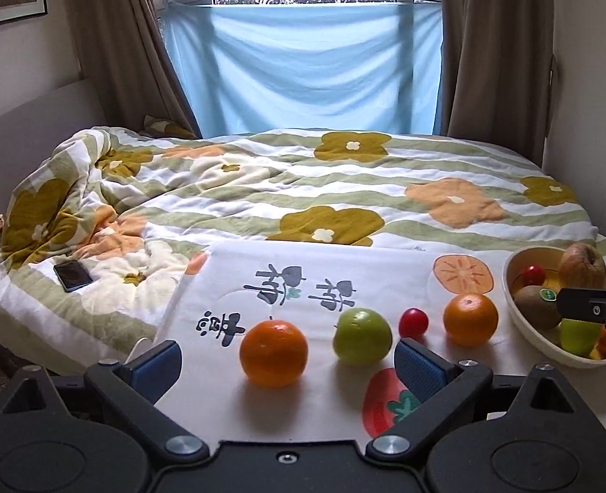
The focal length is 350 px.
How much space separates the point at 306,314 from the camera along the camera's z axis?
0.38 metres

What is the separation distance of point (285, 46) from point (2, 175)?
1300 millimetres

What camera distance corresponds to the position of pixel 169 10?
132.6cm

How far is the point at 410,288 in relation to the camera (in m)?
0.40

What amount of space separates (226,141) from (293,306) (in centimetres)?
107.2

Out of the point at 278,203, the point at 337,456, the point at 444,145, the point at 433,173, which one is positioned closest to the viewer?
the point at 337,456

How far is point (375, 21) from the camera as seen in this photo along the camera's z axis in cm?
133.2

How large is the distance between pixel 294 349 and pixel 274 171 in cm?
90.5

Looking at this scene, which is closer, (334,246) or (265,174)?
(334,246)

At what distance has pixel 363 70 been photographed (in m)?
1.47

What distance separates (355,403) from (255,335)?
0.352 ft

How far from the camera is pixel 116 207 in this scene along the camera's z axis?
990 mm

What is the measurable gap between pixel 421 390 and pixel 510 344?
28.1 centimetres

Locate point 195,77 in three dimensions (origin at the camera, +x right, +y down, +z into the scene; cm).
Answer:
(-52.4, -84.6, 154.4)

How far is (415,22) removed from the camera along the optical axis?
1.31 metres

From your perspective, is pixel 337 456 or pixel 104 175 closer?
pixel 337 456

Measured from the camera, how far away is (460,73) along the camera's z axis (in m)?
1.26

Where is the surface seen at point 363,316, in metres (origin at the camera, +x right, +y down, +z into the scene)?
(0.055, 0.062, 0.308)

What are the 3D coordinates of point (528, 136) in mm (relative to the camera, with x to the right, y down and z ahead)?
(1043, -516, 1324)

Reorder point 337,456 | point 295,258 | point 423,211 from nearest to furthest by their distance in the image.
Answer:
point 337,456 < point 295,258 < point 423,211

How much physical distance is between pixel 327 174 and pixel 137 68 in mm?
1154

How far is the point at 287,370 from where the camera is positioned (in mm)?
285

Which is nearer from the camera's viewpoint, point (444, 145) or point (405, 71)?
point (444, 145)
